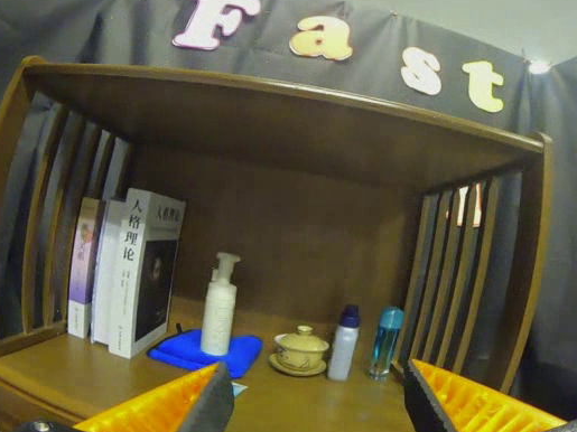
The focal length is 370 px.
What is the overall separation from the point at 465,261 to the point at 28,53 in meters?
1.231

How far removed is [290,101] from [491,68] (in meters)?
1.085

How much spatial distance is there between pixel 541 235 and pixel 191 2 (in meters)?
1.264

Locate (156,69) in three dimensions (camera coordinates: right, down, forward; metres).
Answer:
(-0.123, -0.152, 0.296)

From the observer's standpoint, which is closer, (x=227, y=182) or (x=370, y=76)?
(x=227, y=182)

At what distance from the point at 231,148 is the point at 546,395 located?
115.4 cm

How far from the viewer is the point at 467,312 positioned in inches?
14.25

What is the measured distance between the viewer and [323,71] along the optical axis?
0.989 meters

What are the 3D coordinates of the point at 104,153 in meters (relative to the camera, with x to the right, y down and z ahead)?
(-0.292, -0.110, 0.522)

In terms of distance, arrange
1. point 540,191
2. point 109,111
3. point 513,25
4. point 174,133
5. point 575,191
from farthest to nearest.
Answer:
point 513,25
point 575,191
point 174,133
point 109,111
point 540,191

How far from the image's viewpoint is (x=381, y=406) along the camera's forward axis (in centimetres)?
41.2

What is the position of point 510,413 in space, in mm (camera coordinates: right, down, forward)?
(66, 70, 81)

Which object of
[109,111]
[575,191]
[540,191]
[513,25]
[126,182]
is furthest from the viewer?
[513,25]

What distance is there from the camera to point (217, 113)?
0.385 m

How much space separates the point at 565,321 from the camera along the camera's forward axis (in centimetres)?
81.8

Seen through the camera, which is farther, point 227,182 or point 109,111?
point 227,182

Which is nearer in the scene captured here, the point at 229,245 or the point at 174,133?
the point at 174,133

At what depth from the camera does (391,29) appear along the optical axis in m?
1.015

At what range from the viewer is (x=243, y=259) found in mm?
626

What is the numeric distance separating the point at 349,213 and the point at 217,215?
0.747 feet

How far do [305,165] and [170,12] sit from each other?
0.923 metres

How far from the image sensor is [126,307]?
0.442 m

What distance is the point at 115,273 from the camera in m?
0.444
